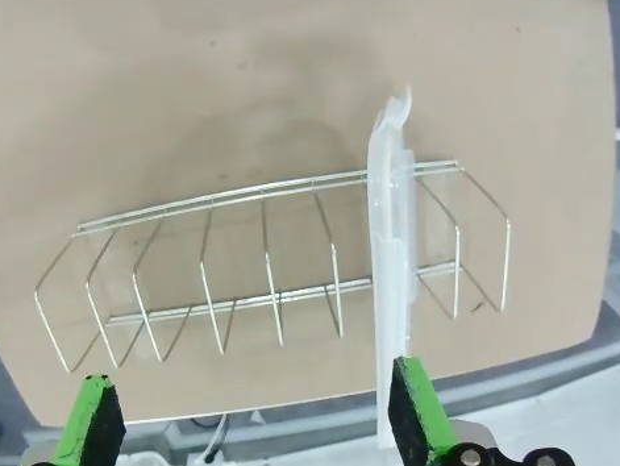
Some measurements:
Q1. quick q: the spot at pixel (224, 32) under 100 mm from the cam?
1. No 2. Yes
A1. 1.

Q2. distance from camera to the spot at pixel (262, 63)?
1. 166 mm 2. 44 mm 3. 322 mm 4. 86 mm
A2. 3.

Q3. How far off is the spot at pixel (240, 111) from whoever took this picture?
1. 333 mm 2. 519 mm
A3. 1.

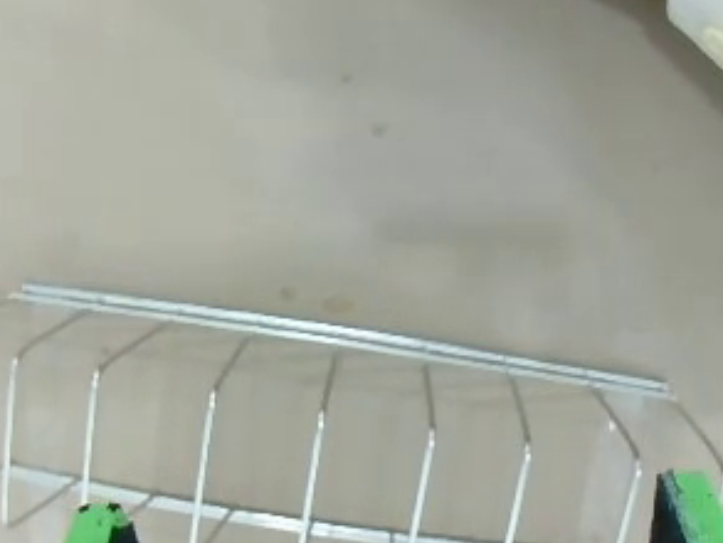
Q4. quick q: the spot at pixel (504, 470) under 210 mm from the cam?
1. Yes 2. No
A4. 2.

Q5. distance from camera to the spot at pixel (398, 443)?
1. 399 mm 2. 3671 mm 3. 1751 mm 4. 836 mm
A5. 1.

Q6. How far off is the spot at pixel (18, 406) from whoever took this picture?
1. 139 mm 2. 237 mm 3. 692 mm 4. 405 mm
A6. 4.

